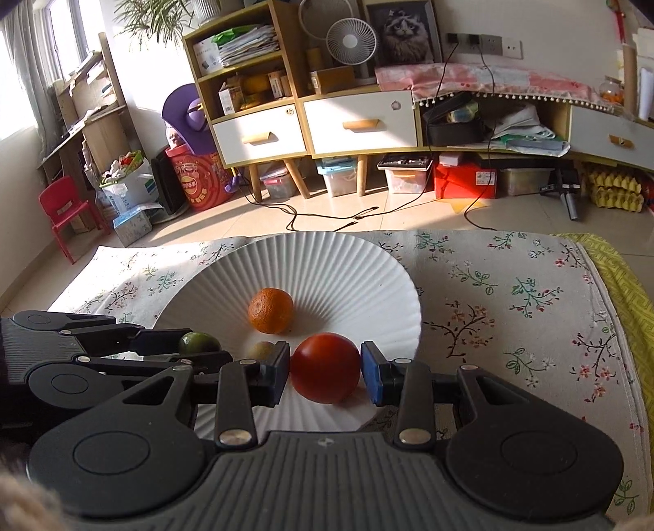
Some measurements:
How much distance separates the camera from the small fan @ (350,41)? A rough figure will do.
roughly 811mm
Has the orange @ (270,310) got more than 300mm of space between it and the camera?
no
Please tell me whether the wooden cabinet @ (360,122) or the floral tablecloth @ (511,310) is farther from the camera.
the wooden cabinet
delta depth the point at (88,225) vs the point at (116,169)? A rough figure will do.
roughly 448mm
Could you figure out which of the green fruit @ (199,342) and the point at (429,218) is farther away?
the point at (429,218)
